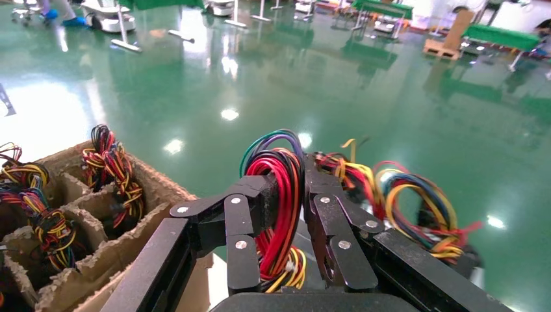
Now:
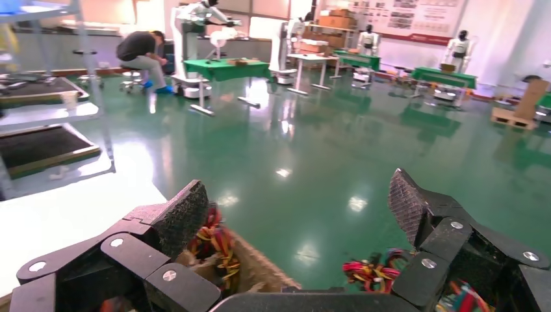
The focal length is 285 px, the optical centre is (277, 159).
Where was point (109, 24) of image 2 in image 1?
out of view
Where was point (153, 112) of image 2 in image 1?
[65, 49]
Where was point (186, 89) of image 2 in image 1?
[103, 21]
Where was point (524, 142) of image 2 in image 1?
[450, 72]
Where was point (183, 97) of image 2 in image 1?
[101, 31]
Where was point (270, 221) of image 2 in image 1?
[211, 160]
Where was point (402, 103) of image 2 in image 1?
[344, 36]
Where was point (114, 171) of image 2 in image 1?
[14, 113]
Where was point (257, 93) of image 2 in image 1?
[191, 26]
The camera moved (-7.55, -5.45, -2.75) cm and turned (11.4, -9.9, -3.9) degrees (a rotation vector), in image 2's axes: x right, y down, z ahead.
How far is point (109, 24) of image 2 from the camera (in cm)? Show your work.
Match in image 1: out of view, so can't triangulate
Depth ≈ 479.8 cm
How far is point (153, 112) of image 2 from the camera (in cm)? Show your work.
Match in image 1: (65, 49)
Lens distortion: small
With the camera's turn undone = (65, 49) rotated by (-11.4, 9.9, 3.9) degrees = (147, 107)
Parallax in x = 147 - 153 = -6 px, too small to triangulate
Depth ≈ 359.7 cm
